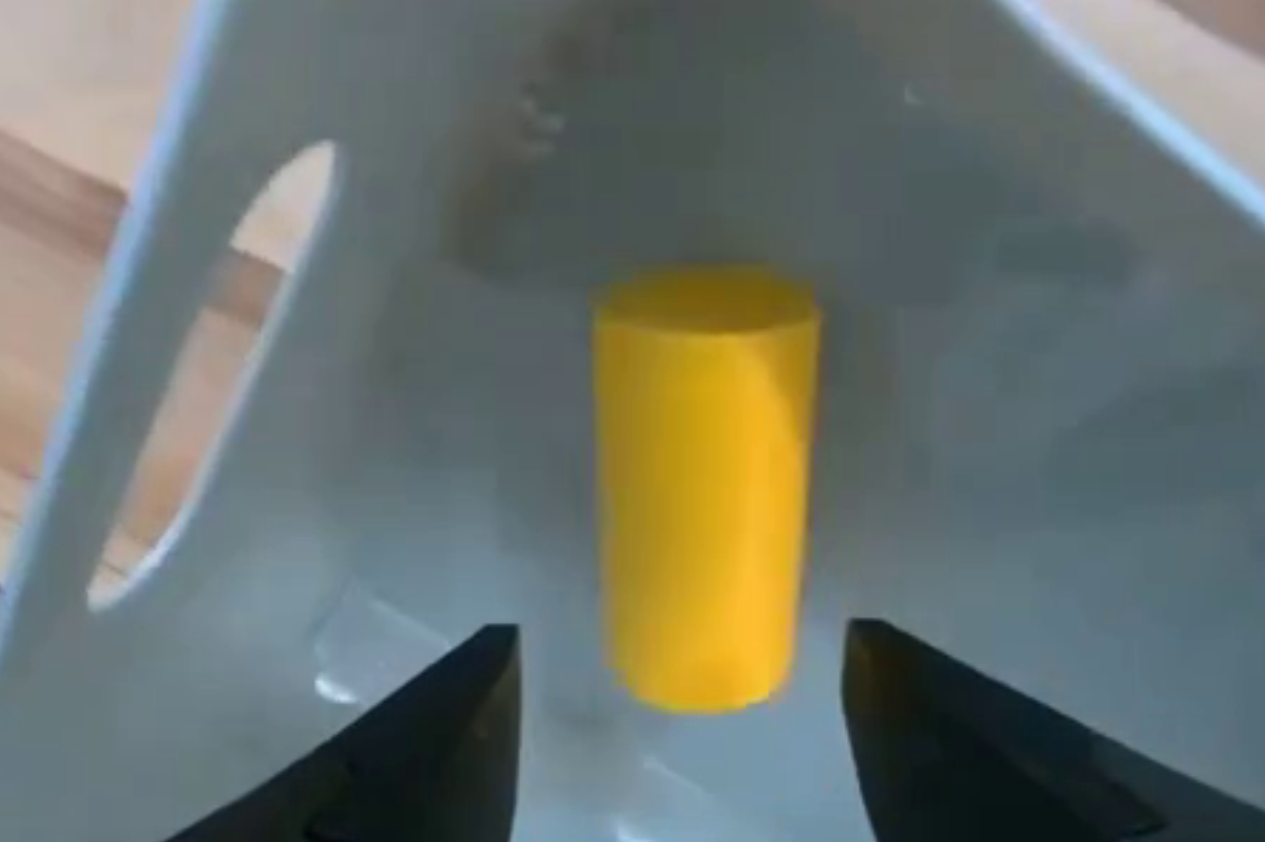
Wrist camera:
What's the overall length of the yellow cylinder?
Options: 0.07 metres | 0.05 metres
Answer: 0.07 metres
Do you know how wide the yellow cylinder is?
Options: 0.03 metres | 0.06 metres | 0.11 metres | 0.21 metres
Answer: 0.03 metres
